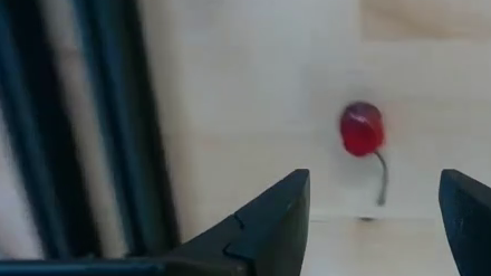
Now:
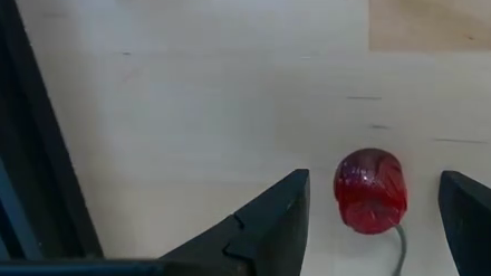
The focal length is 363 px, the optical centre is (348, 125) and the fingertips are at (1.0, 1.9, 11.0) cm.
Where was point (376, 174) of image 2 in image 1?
[365, 120]
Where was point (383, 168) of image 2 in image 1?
[369, 116]
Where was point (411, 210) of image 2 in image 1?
[389, 144]
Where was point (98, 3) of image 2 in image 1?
[192, 17]
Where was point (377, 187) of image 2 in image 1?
[365, 128]
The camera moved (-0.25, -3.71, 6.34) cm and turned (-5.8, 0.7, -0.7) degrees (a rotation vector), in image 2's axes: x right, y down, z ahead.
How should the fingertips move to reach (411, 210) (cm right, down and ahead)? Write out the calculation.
In image 1: (389, 144)
Lens distortion: small
With the camera's turn undone = (389, 144) rotated by (5.8, -0.7, 0.7) degrees = (384, 108)
Disparity in y = 108 - 210 = -102 px
Pixels from centre = 108 - 125 = -17 px
Depth = (focal length · move down - pixels from centre · move ahead) / disparity = (363 · (-3.71) - (-17) · 6.34) / (-102) = (-1346.73 - (-107.78)) / (-102) = -1238.95 / (-102) = 12.1 cm
Right of the camera = (x - centre x) · depth / focal length = (411 - 348) · 12.1 / 363 = 2.1 cm
Down from the camera = (y - centre y) · depth / focal length = (210 - 125) · 12.1 / 363 = 2.8 cm
Offset = (right, down, depth) - fingertips = (2.1, 2.8, 12.1) - (1.0, 1.9, 11.0) = (1.1, 0.9, 1.1) cm
Between the fingers? maybe
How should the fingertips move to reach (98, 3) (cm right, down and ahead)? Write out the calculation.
In image 1: (192, 17)
Lens distortion: small
With the camera's turn undone = (192, 17) rotated by (5.8, -0.7, 0.7) degrees = (182, -27)
Disparity in x = 182 - 98 = 84 px
Pixels from centre = 182 - 348 = -166 px
Depth = (focal length · move right - pixels from centre · move ahead) / disparity = (363 · (-0.25) - (-166) · 6.34) / 84 = (-90.75 - (-1052.44)) / 84 = 961.69 / 84 = 11.4 cm
Right of the camera ≈ -8.0 cm
Down from the camera ≈ -3.9 cm
Offset = (right, down, depth) - fingertips = (-8.0, -3.9, 11.4) - (1.0, 1.9, 11.0) = (-9.0, -5.8, 0.4) cm
Between the fingers? no
